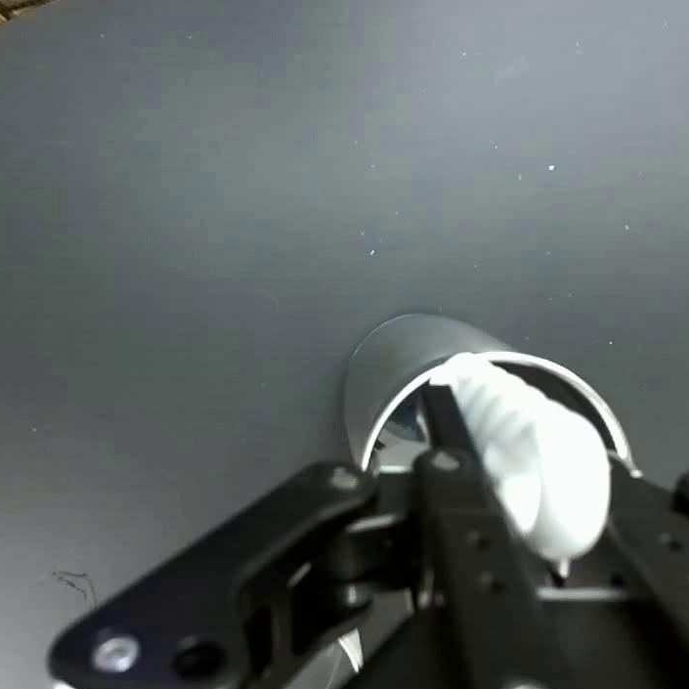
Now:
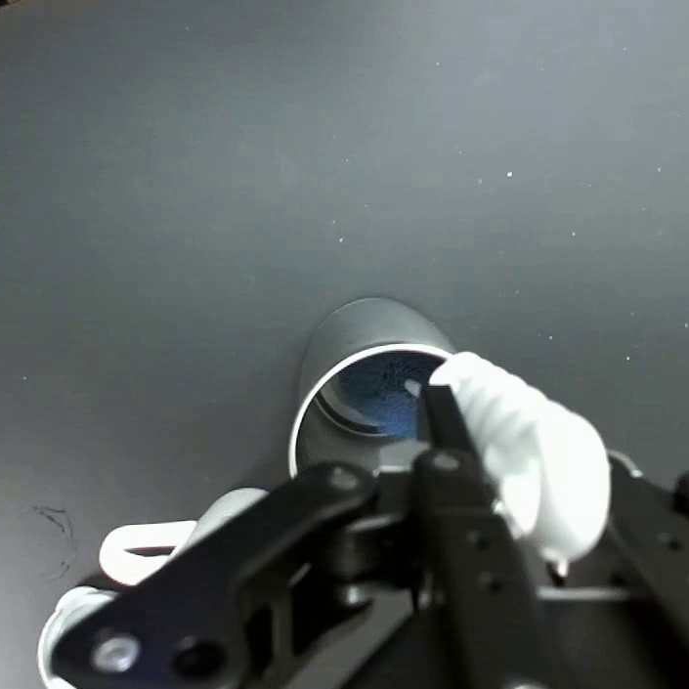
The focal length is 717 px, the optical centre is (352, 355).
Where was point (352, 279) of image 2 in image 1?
[387, 294]
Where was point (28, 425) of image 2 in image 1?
[42, 481]
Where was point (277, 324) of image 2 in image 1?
[308, 350]
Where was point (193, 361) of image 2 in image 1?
[218, 397]
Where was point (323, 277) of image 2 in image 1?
[356, 294]
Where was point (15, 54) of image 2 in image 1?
[6, 77]
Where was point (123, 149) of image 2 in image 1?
[129, 171]
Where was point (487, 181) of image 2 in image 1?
[527, 177]
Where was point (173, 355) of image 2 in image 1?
[196, 392]
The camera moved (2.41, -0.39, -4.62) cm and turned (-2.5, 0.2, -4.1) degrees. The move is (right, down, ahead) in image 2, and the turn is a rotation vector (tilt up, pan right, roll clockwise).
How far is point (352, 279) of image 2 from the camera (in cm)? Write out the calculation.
Match in image 1: (387, 294)
Lens distortion: small
Without the rotation = (387, 294) rotated by (2.5, -0.2, 4.1) degrees = (390, 265)
Shift in x = 390 - 352 = 38 px
Pixels from centre = 390 - 352 = 38 px
Depth = (focal length · move right - pixels from centre · move ahead) / shift = (717 · 2.41 - 38 · (-4.62)) / 38 = (1727.97 - (-175.56)) / 38 = 1903.53 / 38 = 50.1 cm
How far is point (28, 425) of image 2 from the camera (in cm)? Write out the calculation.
Match in image 1: (42, 481)
Lens distortion: small
Without the rotation = (42, 481) rotated by (2.5, -0.2, 4.1) degrees = (34, 427)
Shift in x = 34 - 28 = 6 px, too small to triangulate
Depth by eye ≈ 50.7 cm
